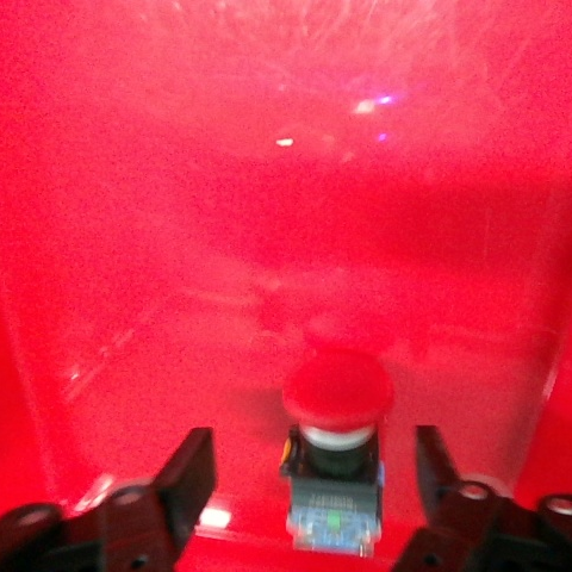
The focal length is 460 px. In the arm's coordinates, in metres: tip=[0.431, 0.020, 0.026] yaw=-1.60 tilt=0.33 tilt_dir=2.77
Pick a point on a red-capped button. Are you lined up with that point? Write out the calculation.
Red-capped button: at (342, 390)
Where the gripper would land: (316, 462)
Offset right in the image ≈ 0.009 m
Offset up in the image ≈ 0.025 m
Image right, in the arm's axes = (cos(yaw), sin(yaw)) = (cos(-1.60), sin(-1.60)) = (-0.029, -1.000)
Image up, in the arm's axes = (-sin(yaw), cos(yaw)) = (1.000, -0.029)
Move = offset right × image right + offset up × image up = 0.009 × (-0.029, -1.000) + 0.025 × (1.000, -0.029) = (0.025, -0.010) m
New position = tip + move = (0.431, 0.020) + (0.025, -0.010) = (0.456, 0.010) m
Length of the move = √(0.025² + (-0.010)²) = 0.027 m
Lined up (within 0.02 m)? 0.027 ≥ 0.02, so no
